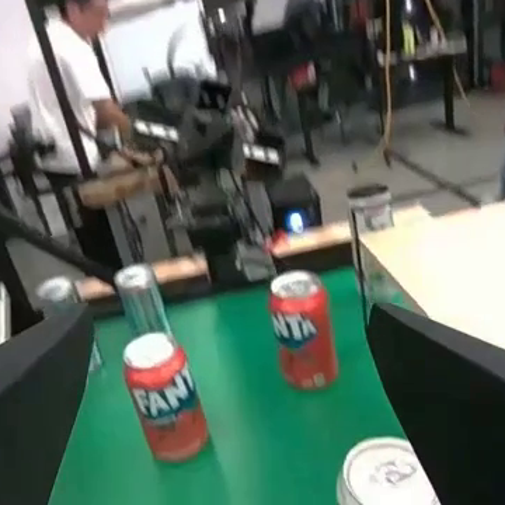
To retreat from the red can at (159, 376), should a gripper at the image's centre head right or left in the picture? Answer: Right
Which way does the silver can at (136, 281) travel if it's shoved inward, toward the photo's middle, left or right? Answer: Right
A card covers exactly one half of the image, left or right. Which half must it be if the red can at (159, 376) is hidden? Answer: Left
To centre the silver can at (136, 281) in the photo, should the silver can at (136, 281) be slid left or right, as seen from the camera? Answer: Right
